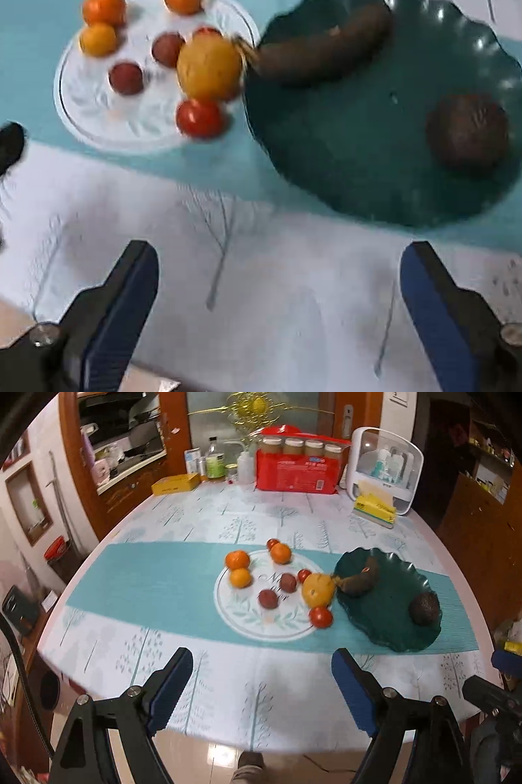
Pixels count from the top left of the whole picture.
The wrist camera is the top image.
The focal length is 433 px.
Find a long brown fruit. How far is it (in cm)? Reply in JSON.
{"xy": [327, 53], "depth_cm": 33.9}
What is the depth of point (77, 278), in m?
0.282
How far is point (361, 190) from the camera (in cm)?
30.2
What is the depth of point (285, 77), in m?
0.337
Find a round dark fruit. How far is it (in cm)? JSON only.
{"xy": [467, 132], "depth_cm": 27.6}
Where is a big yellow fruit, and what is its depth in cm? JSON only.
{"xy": [209, 69], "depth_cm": 32.7}
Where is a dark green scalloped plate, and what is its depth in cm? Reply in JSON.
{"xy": [349, 170], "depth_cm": 31.6}
